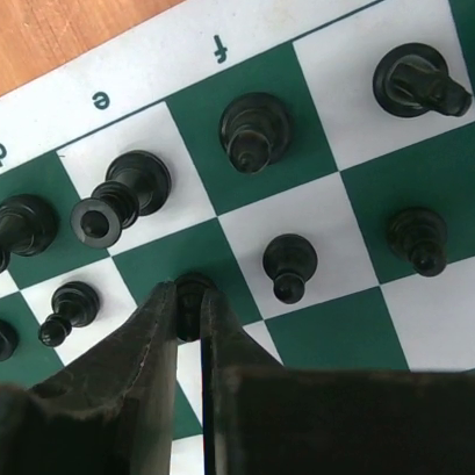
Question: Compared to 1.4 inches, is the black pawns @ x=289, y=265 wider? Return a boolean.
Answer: false

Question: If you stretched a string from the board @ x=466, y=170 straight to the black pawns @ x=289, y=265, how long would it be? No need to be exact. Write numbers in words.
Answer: two inches

